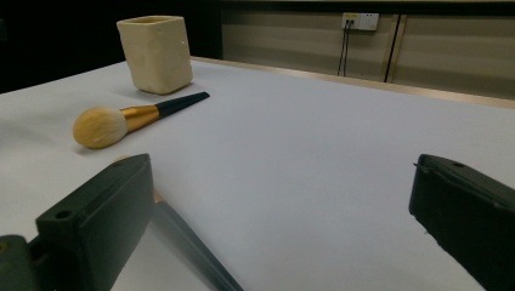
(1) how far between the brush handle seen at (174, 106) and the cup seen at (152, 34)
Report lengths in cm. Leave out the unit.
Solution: 10.9
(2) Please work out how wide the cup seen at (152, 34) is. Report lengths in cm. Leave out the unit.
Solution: 9.7
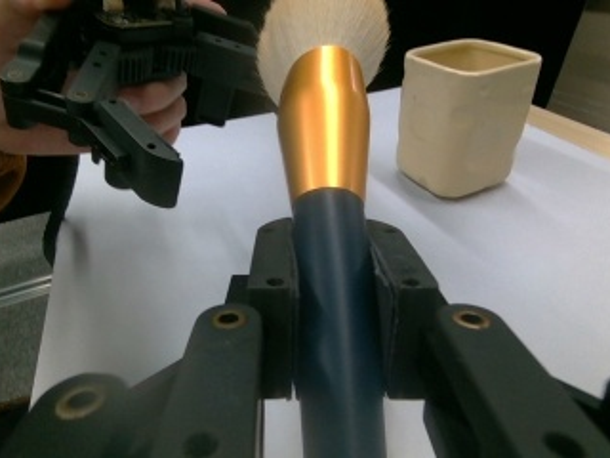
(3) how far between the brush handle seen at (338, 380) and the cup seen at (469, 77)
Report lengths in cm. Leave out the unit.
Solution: 27.8
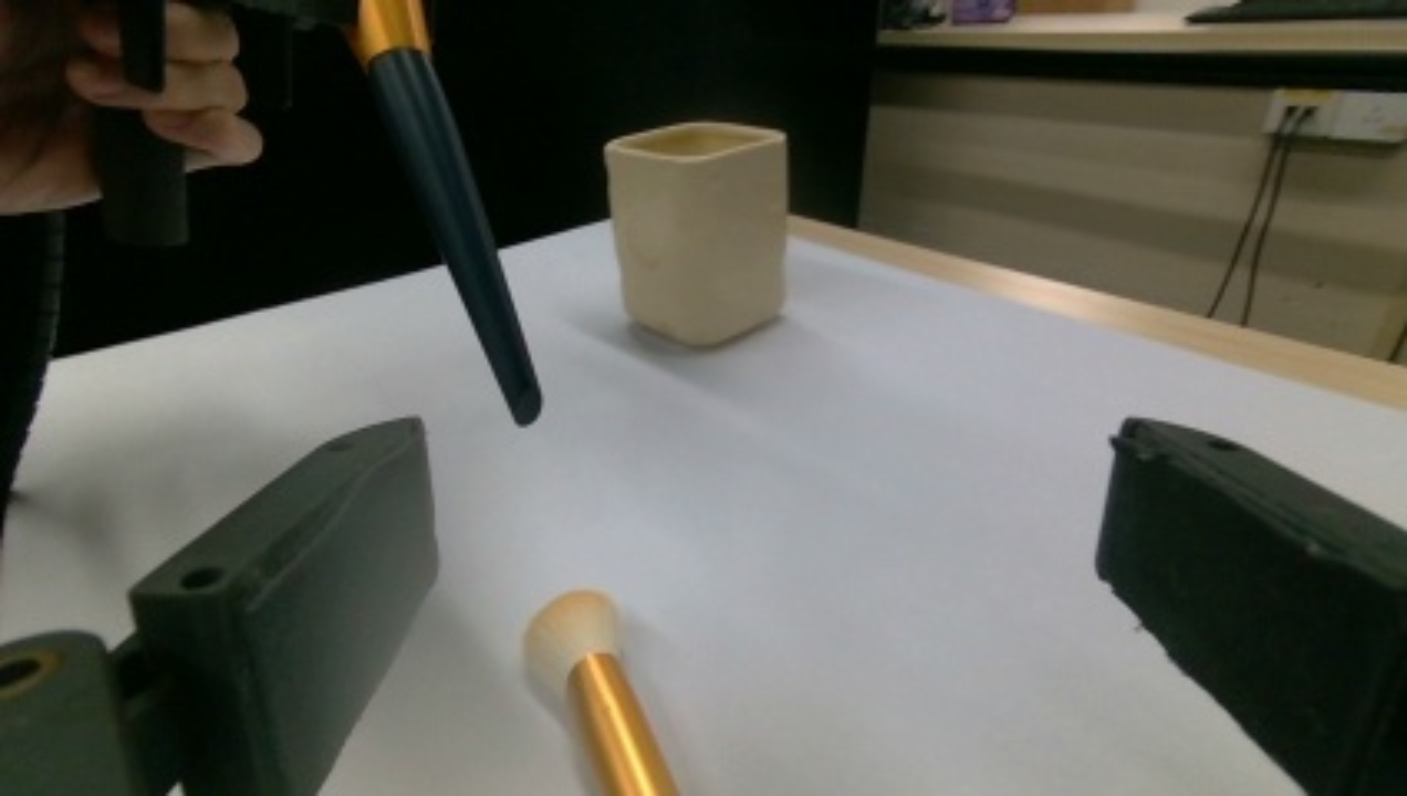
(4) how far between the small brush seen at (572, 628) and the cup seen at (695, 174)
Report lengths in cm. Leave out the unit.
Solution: 23.5
